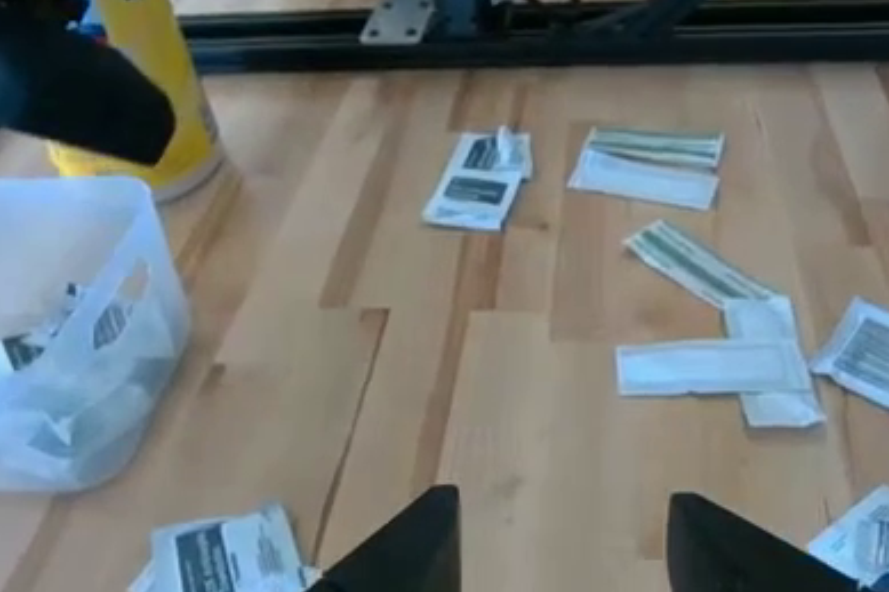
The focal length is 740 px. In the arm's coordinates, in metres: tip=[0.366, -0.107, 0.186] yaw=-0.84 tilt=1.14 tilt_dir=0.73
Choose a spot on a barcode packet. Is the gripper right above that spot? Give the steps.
Barcode packet: at (881, 355)
Spot straight below the gripper: below the picture
Offset right in the picture: about 0.169 m
Offset up in the picture: about 0.200 m
Picture right, in the arm's axes = (cos(yaw), sin(yaw)) = (cos(-0.84), sin(-0.84)) = (0.667, -0.745)
Picture up, in the arm's axes = (-sin(yaw), cos(yaw)) = (0.745, 0.667)
Move = offset right * picture right + offset up * picture up = 0.169 * (0.667, -0.745) + 0.200 * (0.745, 0.667) = (0.262, 0.007) m
New position = tip + move = (0.366, -0.107) + (0.262, 0.007) = (0.628, -0.100) m
Length of the move = sqrt(0.262^2 + 0.007^2) = 0.262 m
Lined up (within 0.02 m)? 0.262 >= 0.02, so no
